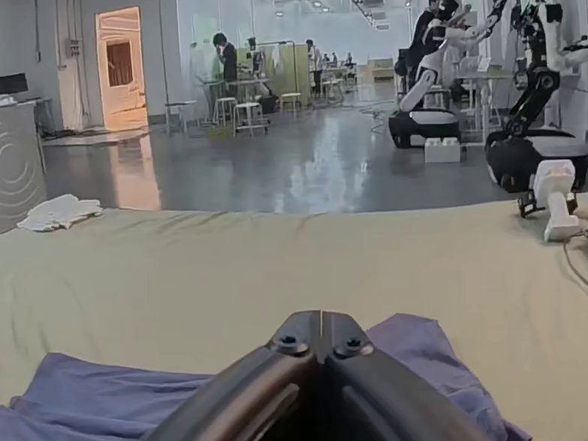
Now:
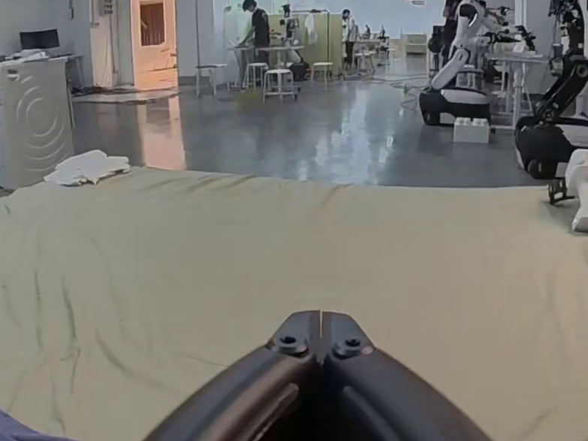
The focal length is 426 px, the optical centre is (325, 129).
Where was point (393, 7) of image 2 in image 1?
[358, 34]
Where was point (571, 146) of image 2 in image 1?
[540, 157]
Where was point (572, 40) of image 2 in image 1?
[535, 53]
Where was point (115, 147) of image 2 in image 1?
[87, 190]
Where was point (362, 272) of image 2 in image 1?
[337, 299]
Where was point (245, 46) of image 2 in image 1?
[213, 82]
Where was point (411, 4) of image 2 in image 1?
[375, 30]
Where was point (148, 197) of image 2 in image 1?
[122, 239]
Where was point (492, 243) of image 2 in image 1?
[465, 260]
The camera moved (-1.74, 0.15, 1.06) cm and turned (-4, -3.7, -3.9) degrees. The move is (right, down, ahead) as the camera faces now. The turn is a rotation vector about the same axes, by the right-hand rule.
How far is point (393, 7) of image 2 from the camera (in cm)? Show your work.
Match in image 1: (358, 34)
Lens distortion: small
With the camera's turn undone = (358, 34) rotated by (4, 3.7, 3.9) degrees = (394, 5)
Disparity in y = 5 - 7 = -2 px, too small to triangulate
Depth by eye ≈ 711.7 cm
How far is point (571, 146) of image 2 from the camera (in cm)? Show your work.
Match in image 1: (540, 157)
Lens distortion: too large to triangulate
Depth by eye ≈ 237.8 cm
